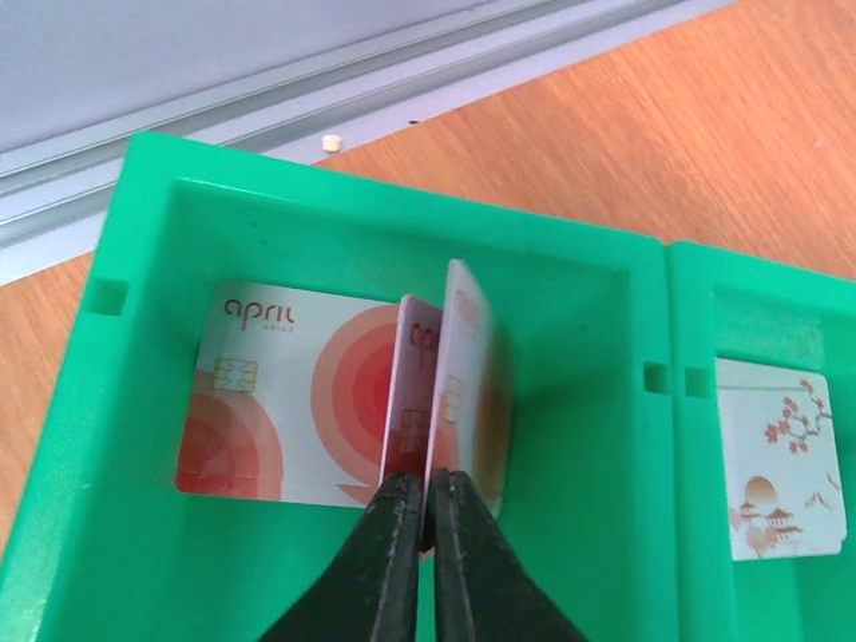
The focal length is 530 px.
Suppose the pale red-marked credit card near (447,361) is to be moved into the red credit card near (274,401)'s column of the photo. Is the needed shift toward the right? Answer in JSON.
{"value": "no"}
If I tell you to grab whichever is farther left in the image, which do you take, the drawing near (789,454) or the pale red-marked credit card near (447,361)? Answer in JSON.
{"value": "the pale red-marked credit card"}
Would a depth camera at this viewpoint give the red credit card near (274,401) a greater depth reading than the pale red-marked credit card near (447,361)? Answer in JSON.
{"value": "yes"}
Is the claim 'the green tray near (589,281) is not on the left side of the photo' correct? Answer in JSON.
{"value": "yes"}
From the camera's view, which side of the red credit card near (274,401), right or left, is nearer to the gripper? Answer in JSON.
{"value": "right"}
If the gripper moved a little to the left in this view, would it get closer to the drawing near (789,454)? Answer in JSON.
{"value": "no"}
